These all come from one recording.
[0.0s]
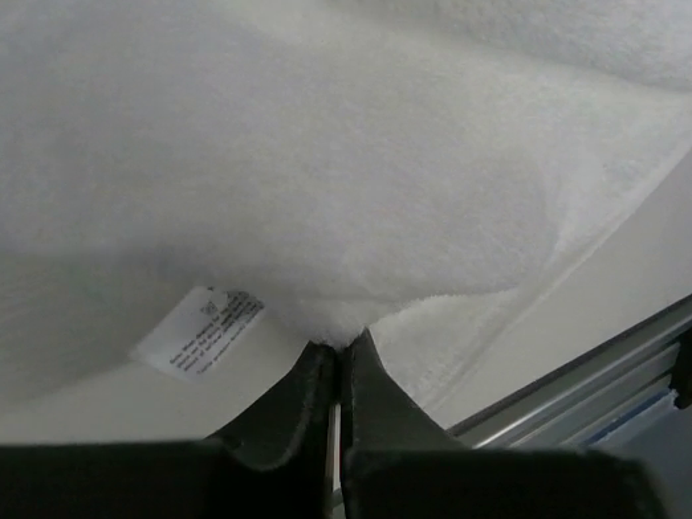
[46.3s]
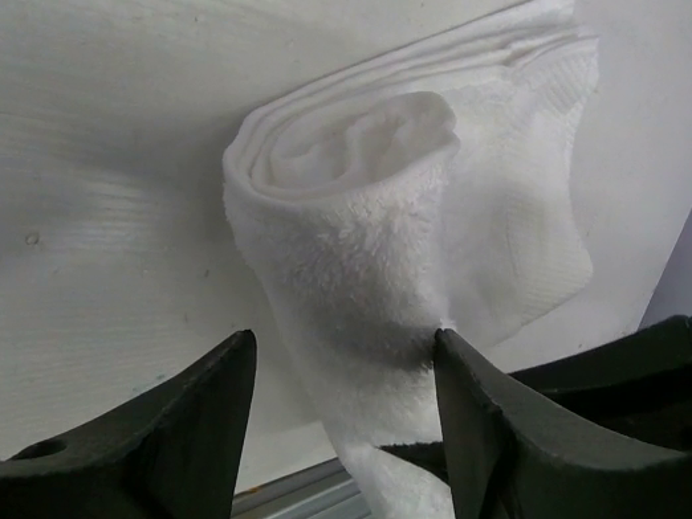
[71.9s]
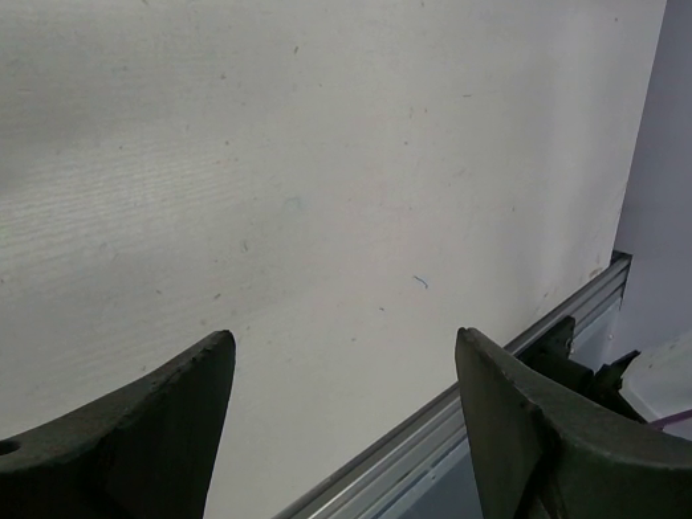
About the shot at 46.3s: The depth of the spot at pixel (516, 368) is 46.9 cm.
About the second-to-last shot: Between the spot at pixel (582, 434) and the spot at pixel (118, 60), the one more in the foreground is the spot at pixel (582, 434).
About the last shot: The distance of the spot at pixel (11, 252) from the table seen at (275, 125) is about 13.1 cm.
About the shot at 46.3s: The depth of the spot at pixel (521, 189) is 34.0 cm.
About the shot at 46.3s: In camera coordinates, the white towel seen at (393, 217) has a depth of 14.4 cm.
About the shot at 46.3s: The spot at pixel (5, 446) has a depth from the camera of 19.2 cm.
